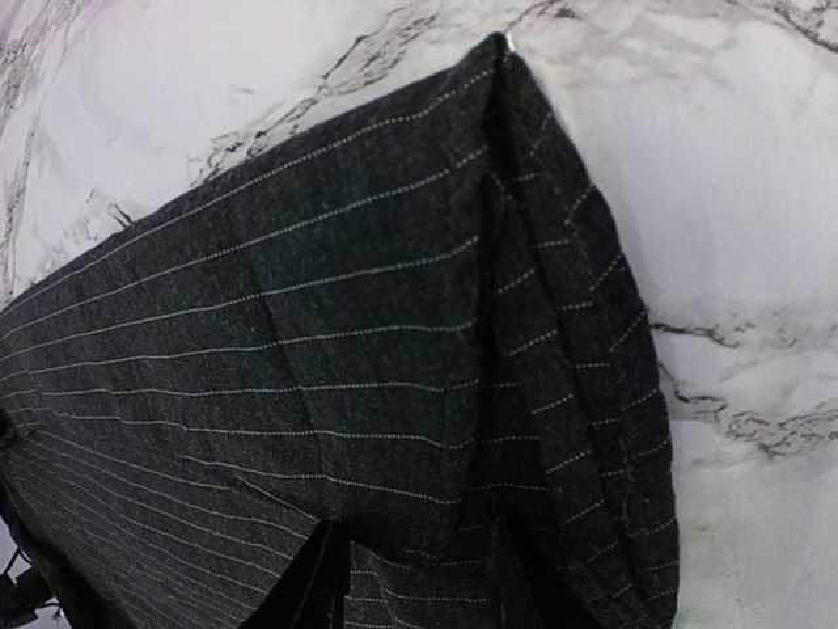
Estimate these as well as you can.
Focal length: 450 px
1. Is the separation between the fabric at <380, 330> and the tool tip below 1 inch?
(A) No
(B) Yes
(A)
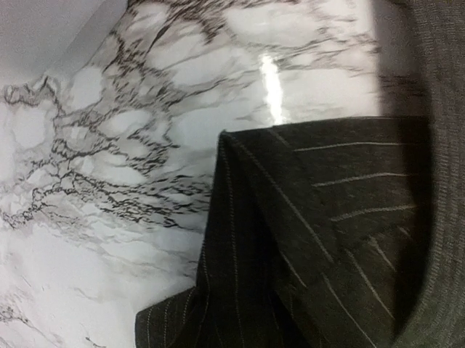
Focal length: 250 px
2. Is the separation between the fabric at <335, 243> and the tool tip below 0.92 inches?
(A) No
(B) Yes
(A)
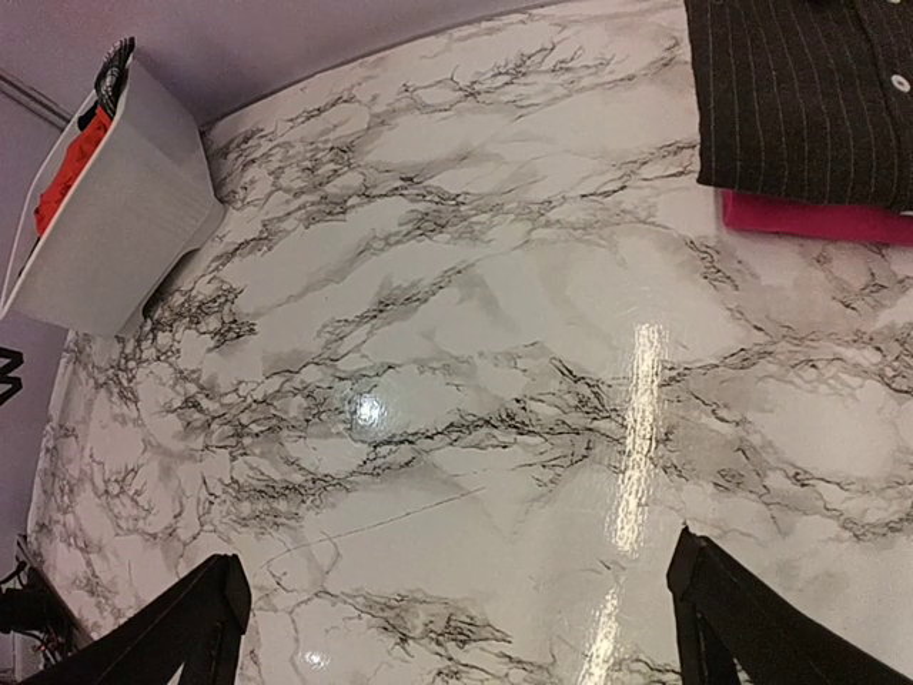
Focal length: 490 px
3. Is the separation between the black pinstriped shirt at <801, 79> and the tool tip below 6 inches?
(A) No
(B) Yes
(A)
